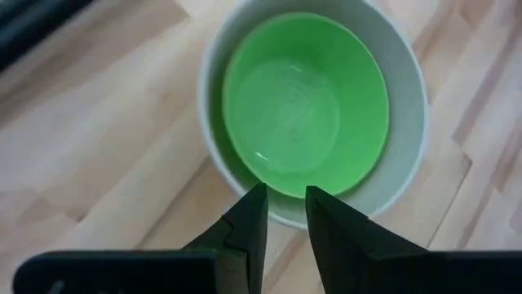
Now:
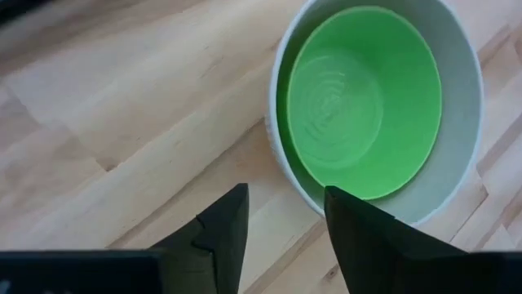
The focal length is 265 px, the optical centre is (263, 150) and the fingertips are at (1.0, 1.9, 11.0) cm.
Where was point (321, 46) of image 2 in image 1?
[256, 62]
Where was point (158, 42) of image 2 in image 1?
[104, 92]
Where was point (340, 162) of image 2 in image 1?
[307, 166]
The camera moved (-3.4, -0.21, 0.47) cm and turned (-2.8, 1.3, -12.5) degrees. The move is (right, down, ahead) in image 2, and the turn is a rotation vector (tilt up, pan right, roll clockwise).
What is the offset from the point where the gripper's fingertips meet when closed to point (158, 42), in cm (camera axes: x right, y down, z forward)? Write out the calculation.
Same point in image 1: (104, 92)
Lens distortion: small
With the camera's turn undone = (104, 92) rotated by (2.8, -1.3, 12.5) degrees = (112, 43)
Shift in x = 112 - 158 = -46 px
Pixels from centre = 112 - 263 = -151 px
Depth = (focal length × move right - pixels from centre × move ahead) / shift = (265 × (-3.4) - (-151) × 0.47) / (-46) = (-901 - (-70.97)) / (-46) = -830.03 / (-46) = 18.0 cm
Right of the camera = (x - centre x) × depth / focal length = (158 - 263) × 18.0 / 265 = -7.1 cm
Down from the camera = (y - centre y) × depth / focal length = (42 - 150) × 18.0 / 265 = -7.3 cm
Offset = (right, down, depth) - fingertips = (-7.1, -7.3, 18.0) - (1.0, 1.9, 11.0) = (-8.1, -9.2, 7.0) cm
Would closing now pinch that exact spot? no
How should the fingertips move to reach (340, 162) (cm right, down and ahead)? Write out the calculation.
Same point in image 1: (307, 166)
Lens distortion: small
With the camera's turn undone = (307, 166) rotated by (2.8, -1.3, 12.5) degrees = (298, 162)
Shift in x = 298 - 340 = -42 px
Pixels from centre = 298 - 263 = 35 px
Depth = (focal length × move right - pixels from centre × move ahead) / shift = (265 × (-3.4) - 35 × 0.47) / (-42) = (-901 - 16.45) / (-42) = -917.45 / (-42) = 21.8 cm
Right of the camera = (x - centre x) × depth / focal length = (340 - 263) × 21.8 / 265 = 6.3 cm
Down from the camera = (y - centre y) × depth / focal length = (162 - 150) × 21.8 / 265 = 1.0 cm
Offset = (right, down, depth) - fingertips = (6.3, 1.0, 21.8) - (1.0, 1.9, 11.0) = (5.3, -0.9, 10.8) cm
Would closing now pinch that exact spot? no
